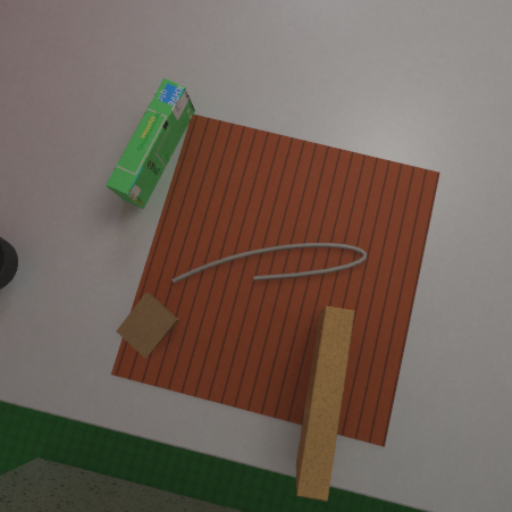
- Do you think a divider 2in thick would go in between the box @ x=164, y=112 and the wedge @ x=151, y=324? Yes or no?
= Yes
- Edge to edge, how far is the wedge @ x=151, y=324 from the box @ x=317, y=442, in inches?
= 6
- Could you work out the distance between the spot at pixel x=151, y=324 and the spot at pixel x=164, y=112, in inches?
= 9
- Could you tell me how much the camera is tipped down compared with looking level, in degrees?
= 80
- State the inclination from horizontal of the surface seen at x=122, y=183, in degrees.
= 1
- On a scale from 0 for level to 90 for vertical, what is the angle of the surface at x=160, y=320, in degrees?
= 18
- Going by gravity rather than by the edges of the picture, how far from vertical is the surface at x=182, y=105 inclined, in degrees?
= 1
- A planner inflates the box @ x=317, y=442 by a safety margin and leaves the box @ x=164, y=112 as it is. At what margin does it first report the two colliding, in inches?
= 9
